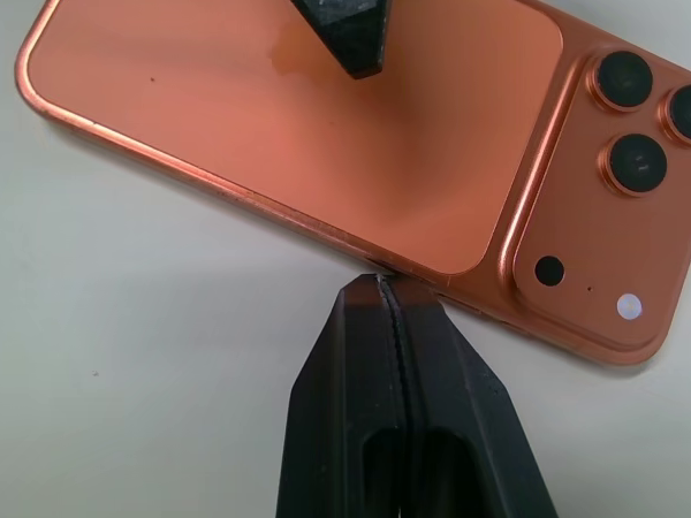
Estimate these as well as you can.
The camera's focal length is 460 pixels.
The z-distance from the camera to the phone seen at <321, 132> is 9.2 cm.
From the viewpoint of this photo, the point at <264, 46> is 9.2 cm away.
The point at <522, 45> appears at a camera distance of 10.1 cm.
